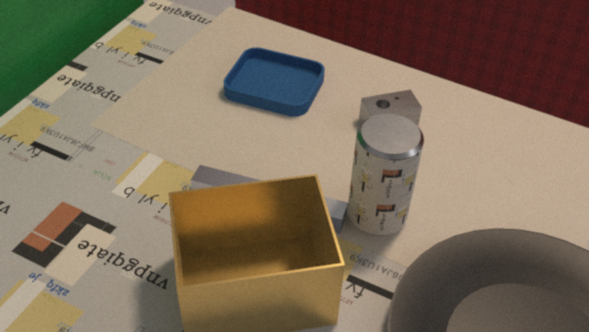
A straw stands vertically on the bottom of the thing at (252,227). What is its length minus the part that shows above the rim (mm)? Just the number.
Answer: 92
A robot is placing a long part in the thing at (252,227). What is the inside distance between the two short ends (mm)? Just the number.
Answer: 139
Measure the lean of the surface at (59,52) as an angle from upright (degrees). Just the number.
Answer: 0
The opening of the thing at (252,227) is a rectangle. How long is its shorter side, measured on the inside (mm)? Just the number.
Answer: 106
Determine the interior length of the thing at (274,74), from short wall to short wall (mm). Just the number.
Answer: 110
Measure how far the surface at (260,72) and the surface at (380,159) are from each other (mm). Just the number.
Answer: 326
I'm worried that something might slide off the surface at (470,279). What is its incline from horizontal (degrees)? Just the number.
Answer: 17
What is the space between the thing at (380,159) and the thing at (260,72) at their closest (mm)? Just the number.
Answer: 151
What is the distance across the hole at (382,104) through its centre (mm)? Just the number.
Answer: 18
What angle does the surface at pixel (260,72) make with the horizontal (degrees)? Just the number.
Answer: 0
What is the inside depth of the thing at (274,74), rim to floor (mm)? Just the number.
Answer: 16
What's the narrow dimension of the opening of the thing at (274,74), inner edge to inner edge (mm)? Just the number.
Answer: 93
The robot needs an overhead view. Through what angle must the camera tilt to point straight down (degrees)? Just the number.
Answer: 45
